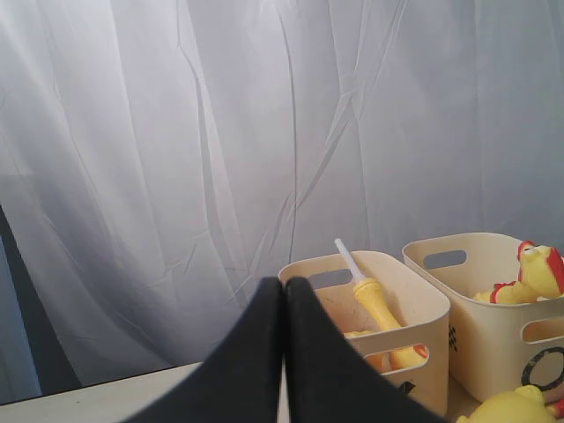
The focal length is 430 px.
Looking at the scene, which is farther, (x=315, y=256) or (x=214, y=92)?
(x=315, y=256)

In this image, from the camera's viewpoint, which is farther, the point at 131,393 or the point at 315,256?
the point at 315,256

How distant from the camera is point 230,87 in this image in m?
0.793

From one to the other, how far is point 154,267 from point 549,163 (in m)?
0.832

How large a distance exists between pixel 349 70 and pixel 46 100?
21.39 inches

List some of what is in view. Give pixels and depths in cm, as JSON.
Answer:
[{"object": "tube-tipped chicken", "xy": [379, 308], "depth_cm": 61.7}]

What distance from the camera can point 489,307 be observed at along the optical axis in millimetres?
503

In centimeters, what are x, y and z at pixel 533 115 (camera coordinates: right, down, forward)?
(50.6, -15.2, 88.0)

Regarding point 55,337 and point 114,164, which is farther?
point 55,337

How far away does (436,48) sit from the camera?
32.79 inches

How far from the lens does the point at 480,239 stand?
74.2 cm

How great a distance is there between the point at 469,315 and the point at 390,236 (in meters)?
0.370

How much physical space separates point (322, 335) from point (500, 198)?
3.073 ft

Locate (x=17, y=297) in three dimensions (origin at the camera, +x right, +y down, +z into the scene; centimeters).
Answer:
(-58.2, 23.3, 96.7)

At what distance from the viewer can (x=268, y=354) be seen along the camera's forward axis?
0.079 meters

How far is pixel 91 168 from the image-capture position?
2.614 feet

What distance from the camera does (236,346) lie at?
8.1 centimetres

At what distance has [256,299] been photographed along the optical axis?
0.329ft
